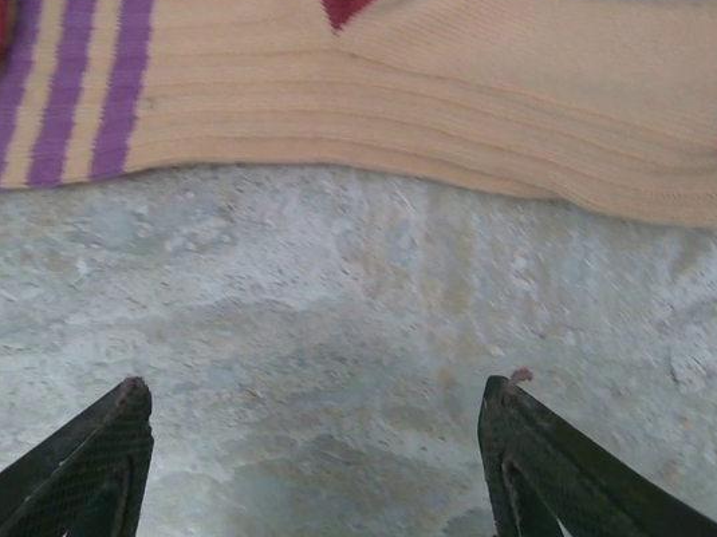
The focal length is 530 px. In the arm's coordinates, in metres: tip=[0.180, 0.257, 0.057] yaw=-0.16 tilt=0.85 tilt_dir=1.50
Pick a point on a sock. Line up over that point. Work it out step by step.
Sock: pixel (300, 44)
Spot straight below the gripper: (332, 415)
Gap right in the picture ≈ -0.007 m
Gap up in the picture ≈ 0.114 m
Picture right, in the arm's axes = (cos(yaw), sin(yaw)) = (cos(-0.16), sin(-0.16)) = (0.987, -0.159)
Picture up, in the arm's axes = (-sin(yaw), cos(yaw)) = (0.159, 0.987)
Move = gap right * picture right + gap up * picture up = -0.007 * (0.987, -0.159) + 0.114 * (0.159, 0.987) = (0.011, 0.114) m
New position = tip + move = (0.180, 0.257) + (0.011, 0.114) = (0.191, 0.371) m
Length of the move = sqrt(0.011^2 + 0.114^2) = 0.115 m
Lined up to begin with (within 0.02 m)? 0.115 >= 0.02, so no
